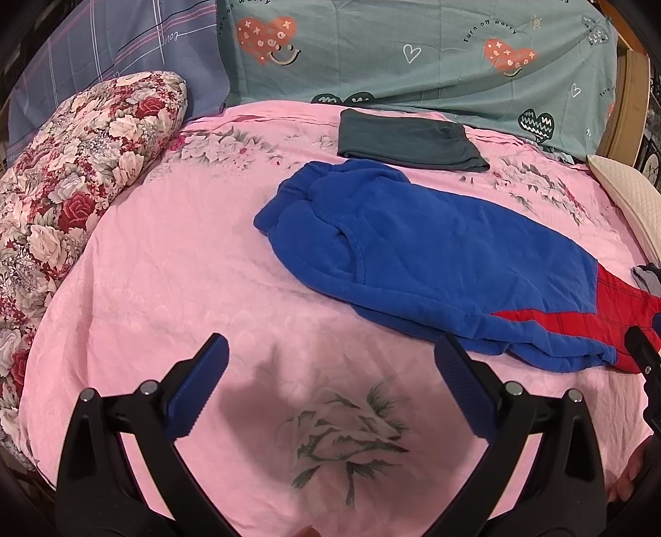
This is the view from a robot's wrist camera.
| Distance (the point at (260, 131), the point at (386, 205)) (m) | 0.356 |
| estimated depth of the point at (481, 320) (m) | 0.160 |
| the point at (240, 307) or the point at (260, 131) farther away | point at (260, 131) |
| the point at (386, 205) depth (m) | 0.223 |
| the point at (481, 320) distance from the point at (172, 175) (m) | 0.473 |
